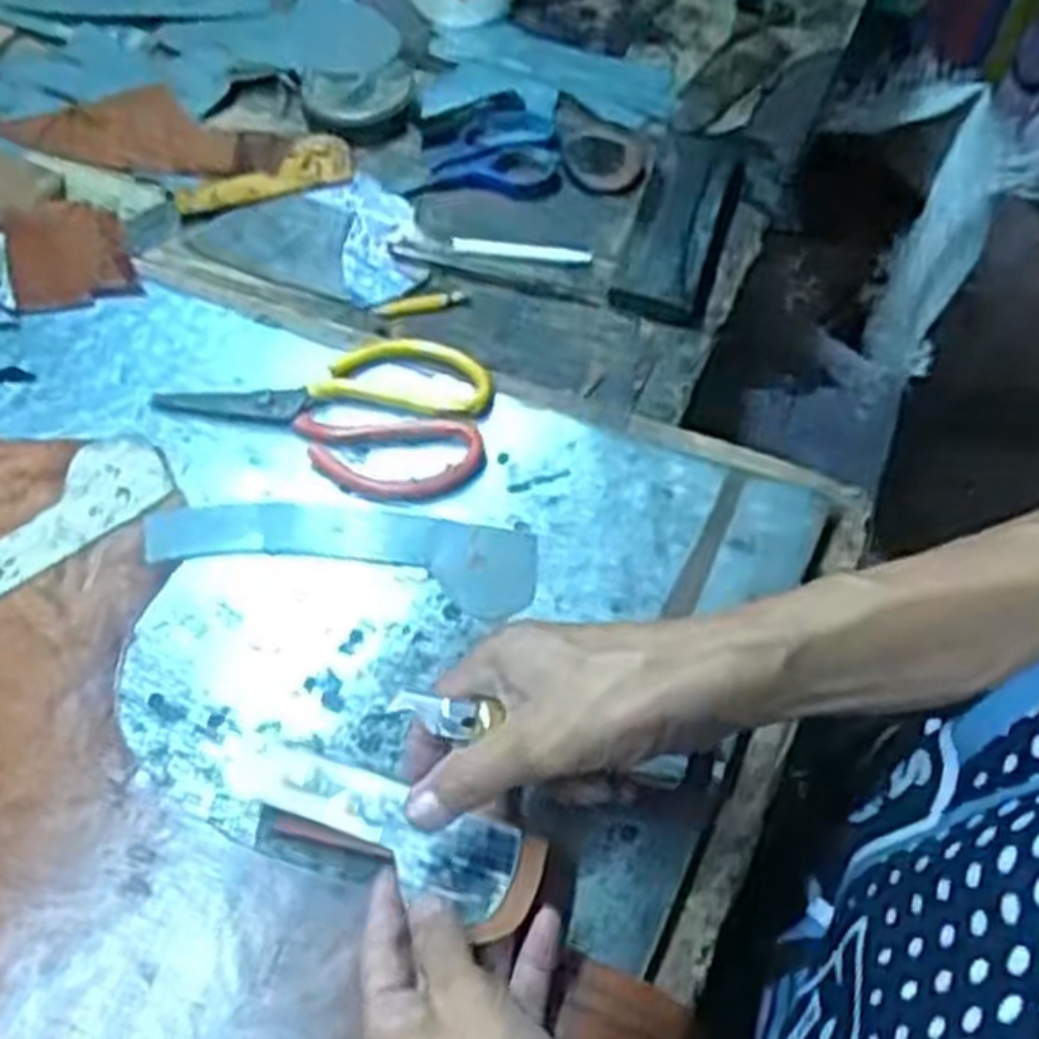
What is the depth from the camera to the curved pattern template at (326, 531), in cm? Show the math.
Edges: (147, 516), (536, 583)
Physical size across the view ~ 20.1 cm
Apparent size = sqrt((536 - 147)**2 + (583 - 516)**2) = 395 px
Focal length ~ 1130 px
Depth = focal length * physical size / apparent size = 1130 * 20.1 / 395 = 57.5 cm
